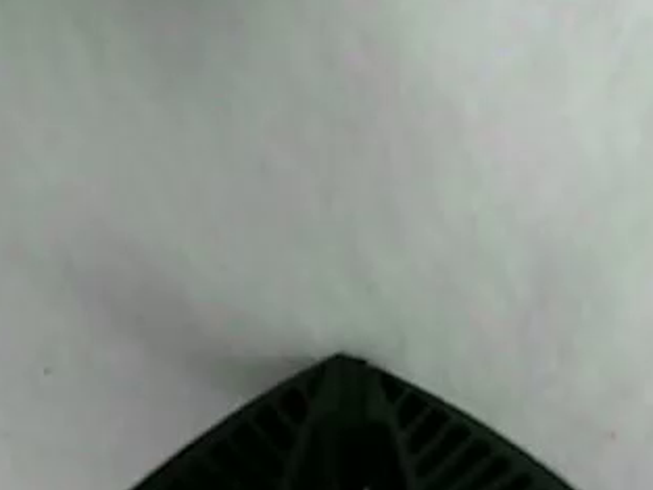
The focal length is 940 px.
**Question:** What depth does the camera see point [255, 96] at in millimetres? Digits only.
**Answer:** 106

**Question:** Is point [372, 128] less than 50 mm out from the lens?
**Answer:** no

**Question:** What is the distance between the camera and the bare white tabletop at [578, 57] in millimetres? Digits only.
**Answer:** 100

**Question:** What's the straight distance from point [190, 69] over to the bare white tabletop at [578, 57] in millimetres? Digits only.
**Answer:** 43

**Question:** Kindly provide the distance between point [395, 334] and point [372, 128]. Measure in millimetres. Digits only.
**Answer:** 26

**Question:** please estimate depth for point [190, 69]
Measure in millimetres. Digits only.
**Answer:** 106

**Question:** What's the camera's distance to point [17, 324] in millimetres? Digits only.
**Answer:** 121

